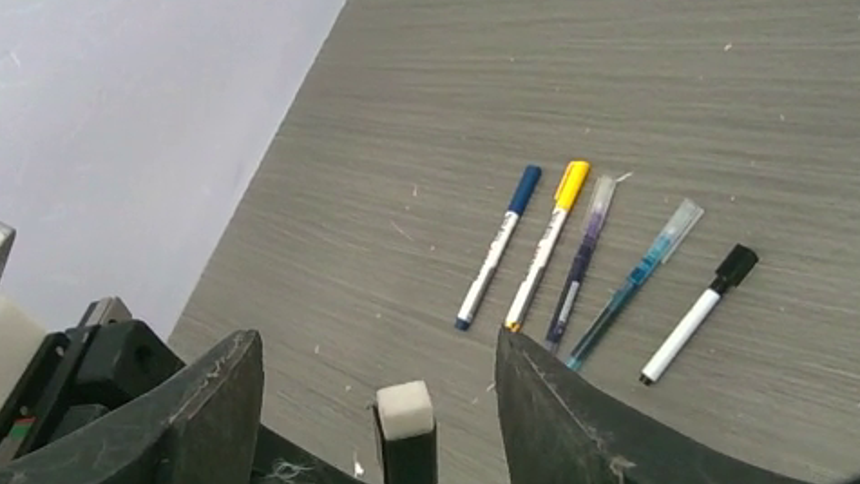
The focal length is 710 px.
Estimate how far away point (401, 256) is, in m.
0.617
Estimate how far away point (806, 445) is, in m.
0.379
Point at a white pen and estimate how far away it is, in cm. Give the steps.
Position in the image: (741, 258)
Endpoints: (649, 382), (749, 249)
Apparent size = √((749 − 649)² + (382 − 249)²) = 166 px
Physical size ≈ 10.1 cm
Distance from the camera = focal length × physical size ÷ apparent size = 710 × 10.1 ÷ 166 = 43.2 cm
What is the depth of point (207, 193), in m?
0.827
